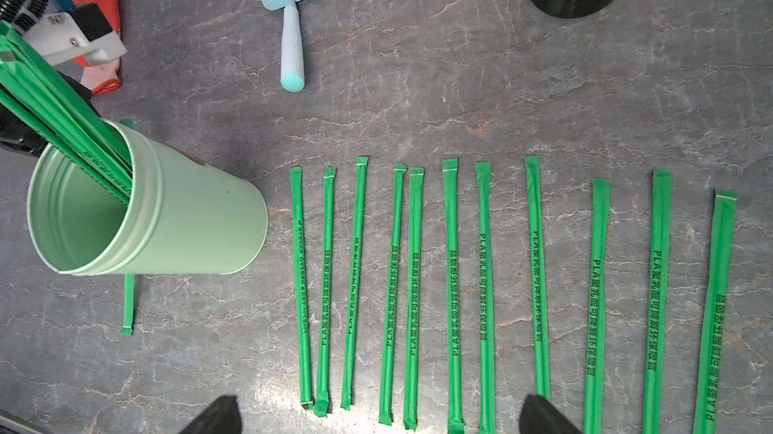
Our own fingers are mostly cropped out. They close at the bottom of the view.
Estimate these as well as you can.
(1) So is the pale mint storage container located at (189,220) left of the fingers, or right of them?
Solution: Going by the photo, left.
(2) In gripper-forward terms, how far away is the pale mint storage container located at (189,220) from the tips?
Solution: Around 18.7 centimeters forward.
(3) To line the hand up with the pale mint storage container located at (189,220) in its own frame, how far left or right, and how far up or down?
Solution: Go 15.9 centimeters left and 2.8 centimeters down.
